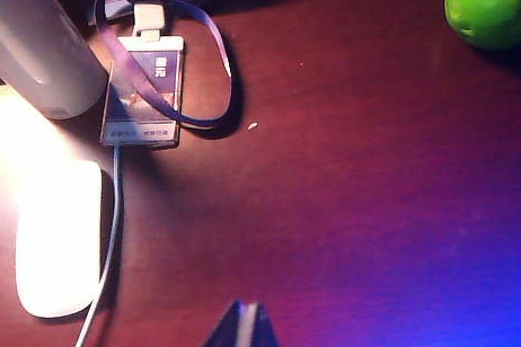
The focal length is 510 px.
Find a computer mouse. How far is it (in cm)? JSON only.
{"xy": [59, 206], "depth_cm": 38.0}
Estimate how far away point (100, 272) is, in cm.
36.2
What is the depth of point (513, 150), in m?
0.400
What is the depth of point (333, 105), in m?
0.425
